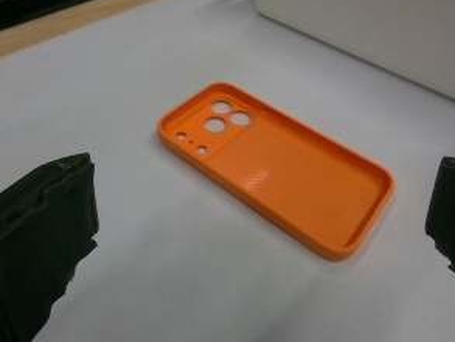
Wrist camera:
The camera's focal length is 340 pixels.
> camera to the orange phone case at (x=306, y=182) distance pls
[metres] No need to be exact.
0.22m
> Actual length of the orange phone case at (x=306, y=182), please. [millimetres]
154mm
